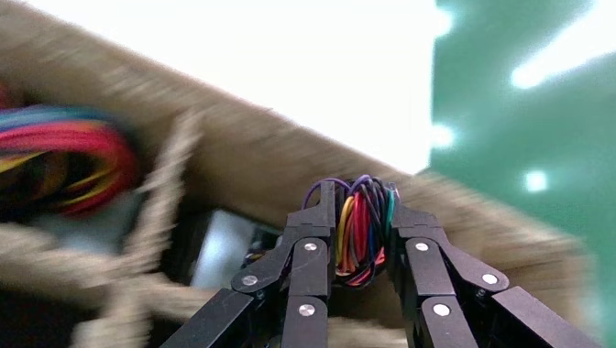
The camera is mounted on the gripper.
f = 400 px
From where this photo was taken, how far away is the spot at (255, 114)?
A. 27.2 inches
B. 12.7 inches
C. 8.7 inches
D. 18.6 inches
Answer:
C. 8.7 inches
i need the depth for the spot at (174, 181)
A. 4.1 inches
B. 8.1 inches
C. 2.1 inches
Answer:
B. 8.1 inches
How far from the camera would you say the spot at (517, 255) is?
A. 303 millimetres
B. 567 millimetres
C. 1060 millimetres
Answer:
A. 303 millimetres
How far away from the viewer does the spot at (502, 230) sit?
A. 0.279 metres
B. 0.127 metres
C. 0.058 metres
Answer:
A. 0.279 metres
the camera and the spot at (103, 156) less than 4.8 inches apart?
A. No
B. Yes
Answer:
A. No
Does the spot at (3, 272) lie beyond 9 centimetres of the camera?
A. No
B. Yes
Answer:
B. Yes
